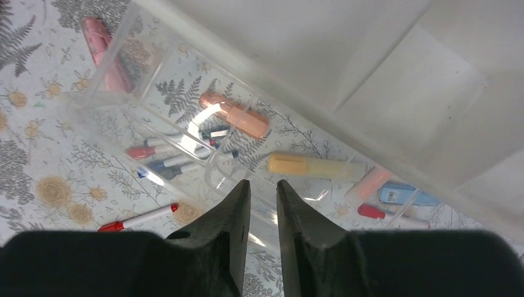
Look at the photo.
(1) If the pink highlighter located at [117, 81] and the yellow highlighter located at [284, 164] were packed into a tray keeping their left-to-right order from the photo, which end would the yellow highlighter located at [284, 164] go in, left or right?
Solution: right
(2) For an observer opposite the camera and looking at it, does the pink highlighter located at [117, 81] appear to the right of the yellow highlighter located at [284, 164]?
Solution: yes
